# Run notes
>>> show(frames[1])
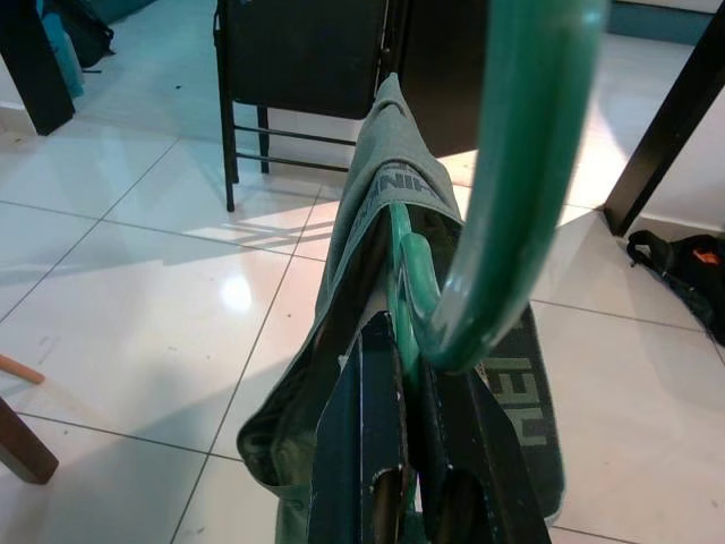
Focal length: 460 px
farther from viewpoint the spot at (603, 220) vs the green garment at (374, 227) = The spot at (603, 220)
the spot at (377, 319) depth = 9.0 cm
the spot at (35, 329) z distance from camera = 93.8 cm
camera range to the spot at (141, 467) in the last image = 78.3 cm
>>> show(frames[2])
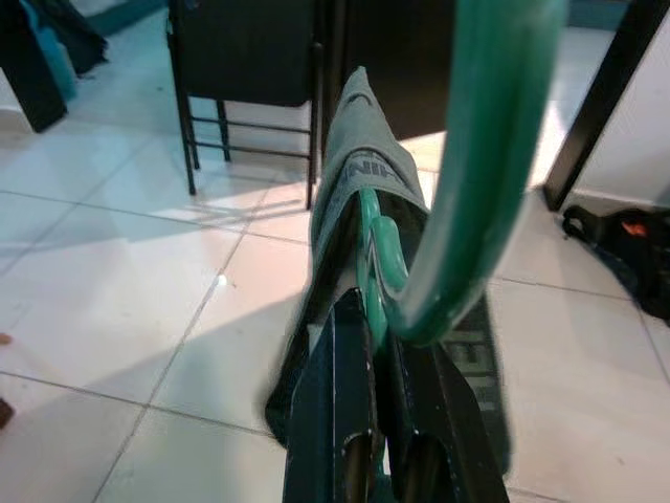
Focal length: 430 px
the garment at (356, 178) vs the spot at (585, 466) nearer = The garment at (356, 178)
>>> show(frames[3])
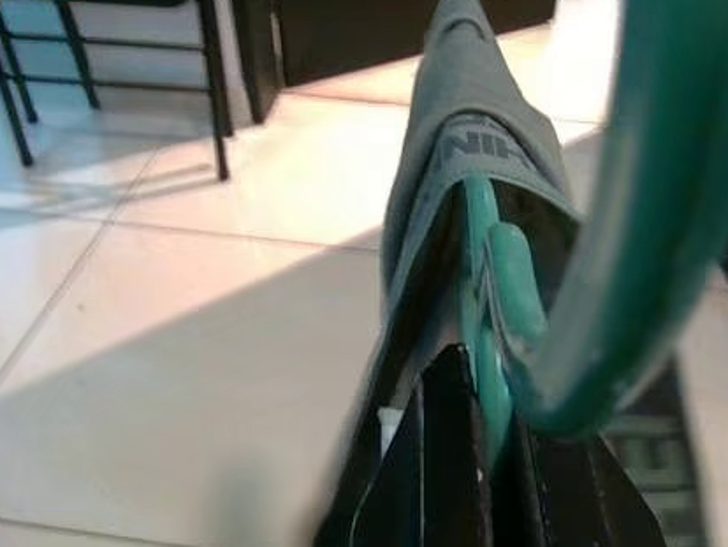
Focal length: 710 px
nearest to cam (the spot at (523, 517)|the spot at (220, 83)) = The spot at (523, 517)
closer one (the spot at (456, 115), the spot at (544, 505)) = The spot at (544, 505)
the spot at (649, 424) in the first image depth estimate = 91.6 cm
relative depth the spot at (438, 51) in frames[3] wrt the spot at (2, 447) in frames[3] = -73.5 cm
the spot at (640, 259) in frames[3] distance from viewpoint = 6.0 cm
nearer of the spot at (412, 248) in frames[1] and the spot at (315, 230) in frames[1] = The spot at (412, 248) in frames[1]
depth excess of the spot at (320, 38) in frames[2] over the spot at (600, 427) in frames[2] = 18.7 cm
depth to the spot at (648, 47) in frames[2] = 98.7 cm
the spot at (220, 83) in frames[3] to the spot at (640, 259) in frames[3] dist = 125.2 cm
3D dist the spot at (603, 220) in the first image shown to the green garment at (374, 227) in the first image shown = 146.3 cm
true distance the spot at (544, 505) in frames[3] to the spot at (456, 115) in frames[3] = 11.0 cm
